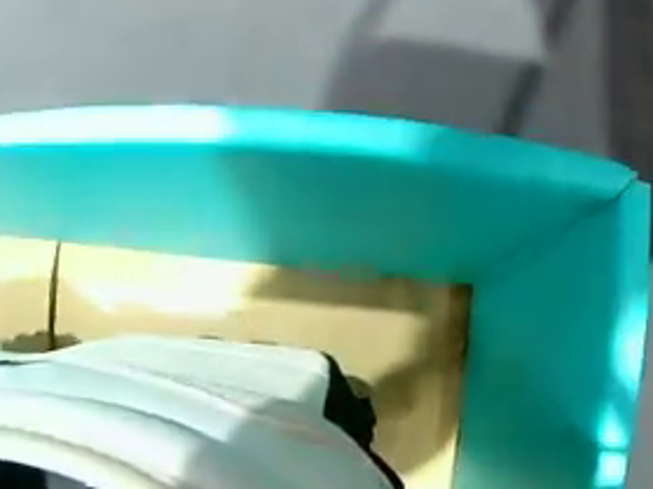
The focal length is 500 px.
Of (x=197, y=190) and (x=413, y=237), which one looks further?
(x=413, y=237)

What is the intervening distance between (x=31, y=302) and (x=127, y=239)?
8.0cm

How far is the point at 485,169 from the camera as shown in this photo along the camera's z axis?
9.2 cm

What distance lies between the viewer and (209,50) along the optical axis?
25.3 centimetres

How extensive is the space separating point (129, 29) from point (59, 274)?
143mm

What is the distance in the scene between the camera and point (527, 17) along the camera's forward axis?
0.806ft

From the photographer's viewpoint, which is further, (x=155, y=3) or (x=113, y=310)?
(x=155, y=3)

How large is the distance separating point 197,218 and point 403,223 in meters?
0.068

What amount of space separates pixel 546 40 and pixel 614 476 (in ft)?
0.783

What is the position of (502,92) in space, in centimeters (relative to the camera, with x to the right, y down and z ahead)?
(8.7, -8.2, 24.0)

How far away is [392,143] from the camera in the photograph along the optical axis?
9.3cm

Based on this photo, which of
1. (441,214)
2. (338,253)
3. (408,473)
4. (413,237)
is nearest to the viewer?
(441,214)

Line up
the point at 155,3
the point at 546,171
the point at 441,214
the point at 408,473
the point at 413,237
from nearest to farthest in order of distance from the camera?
the point at 546,171
the point at 441,214
the point at 413,237
the point at 408,473
the point at 155,3

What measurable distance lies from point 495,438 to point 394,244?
77 millimetres

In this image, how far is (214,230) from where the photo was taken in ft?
0.574

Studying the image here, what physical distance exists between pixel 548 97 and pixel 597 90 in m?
0.032

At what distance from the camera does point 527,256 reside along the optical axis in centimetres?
14.5

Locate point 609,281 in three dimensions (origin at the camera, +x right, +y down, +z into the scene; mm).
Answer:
(58, 7, 90)

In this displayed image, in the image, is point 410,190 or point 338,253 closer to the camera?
point 410,190

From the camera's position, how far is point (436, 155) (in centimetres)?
9.3

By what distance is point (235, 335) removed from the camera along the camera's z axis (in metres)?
0.226

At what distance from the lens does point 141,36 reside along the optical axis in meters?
0.259

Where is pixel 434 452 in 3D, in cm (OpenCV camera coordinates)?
(4.8, 9.7, 21.3)
